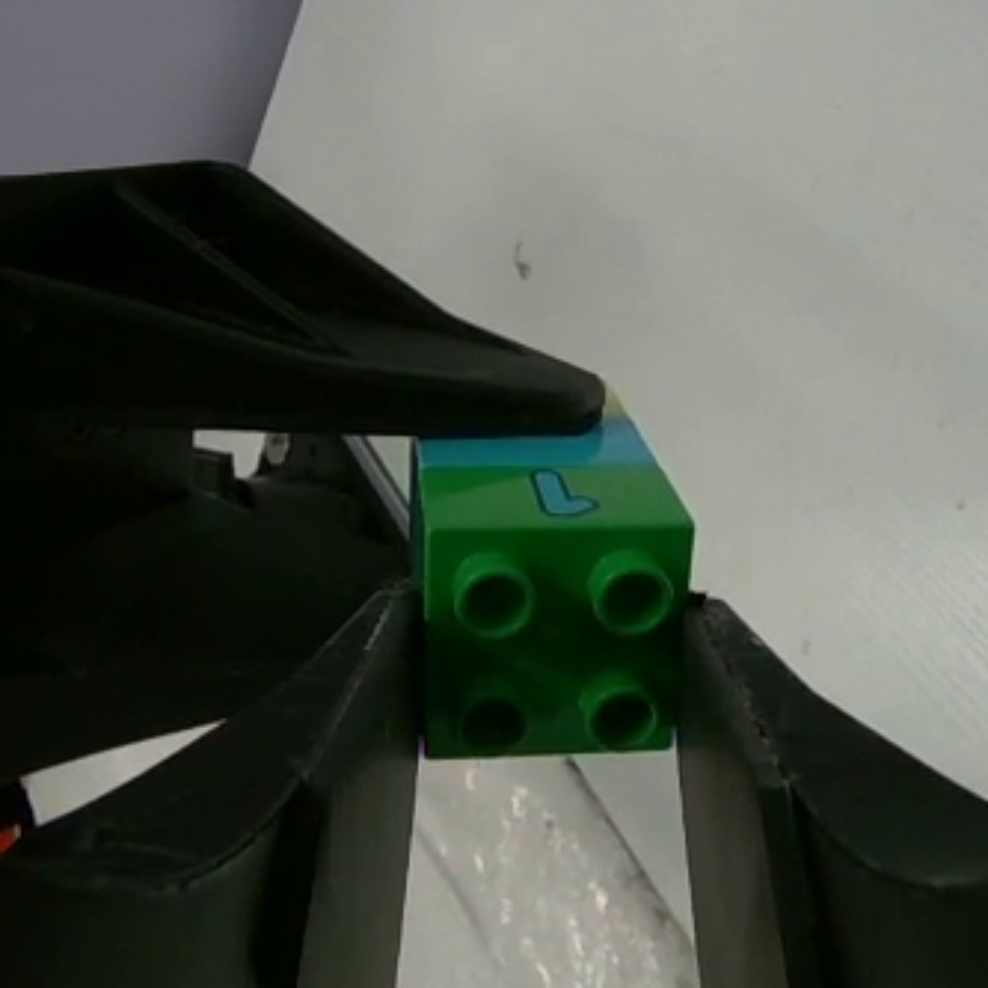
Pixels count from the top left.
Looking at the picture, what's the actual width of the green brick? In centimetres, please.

About 3.0 centimetres, judging by the image.

